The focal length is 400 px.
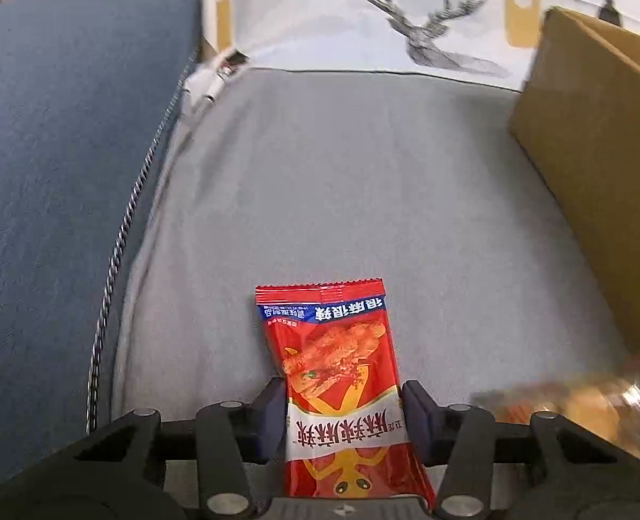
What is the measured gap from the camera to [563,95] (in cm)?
24.6

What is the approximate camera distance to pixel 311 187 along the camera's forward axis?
0.912ft

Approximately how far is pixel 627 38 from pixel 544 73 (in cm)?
11.0

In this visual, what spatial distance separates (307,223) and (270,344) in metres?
0.115

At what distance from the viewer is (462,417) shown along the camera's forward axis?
9.4cm

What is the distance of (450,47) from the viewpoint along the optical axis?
17.39 inches

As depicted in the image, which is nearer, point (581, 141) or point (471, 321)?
point (471, 321)

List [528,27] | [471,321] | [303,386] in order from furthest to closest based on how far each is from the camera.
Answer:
[528,27] > [471,321] > [303,386]

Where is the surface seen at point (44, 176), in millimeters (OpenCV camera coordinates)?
(-105, -34, 123)

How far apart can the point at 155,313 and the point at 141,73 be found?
0.507 feet

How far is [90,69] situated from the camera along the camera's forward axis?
0.539ft

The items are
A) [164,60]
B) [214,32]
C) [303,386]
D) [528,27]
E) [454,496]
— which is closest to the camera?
[454,496]

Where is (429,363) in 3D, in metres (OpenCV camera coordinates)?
(0.056, 0.053, 0.194)

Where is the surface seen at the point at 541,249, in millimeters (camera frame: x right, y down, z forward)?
(152, -10, 244)

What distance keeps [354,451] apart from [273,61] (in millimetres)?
417

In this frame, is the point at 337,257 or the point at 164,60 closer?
the point at 337,257

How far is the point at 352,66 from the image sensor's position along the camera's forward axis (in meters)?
0.397

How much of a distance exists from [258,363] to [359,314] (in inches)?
2.44

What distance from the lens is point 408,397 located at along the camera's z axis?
0.439 feet

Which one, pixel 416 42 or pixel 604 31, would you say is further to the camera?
pixel 416 42

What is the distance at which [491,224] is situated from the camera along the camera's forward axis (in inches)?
10.14

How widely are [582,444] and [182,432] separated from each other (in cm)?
9.7

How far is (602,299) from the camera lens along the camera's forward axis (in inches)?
8.63
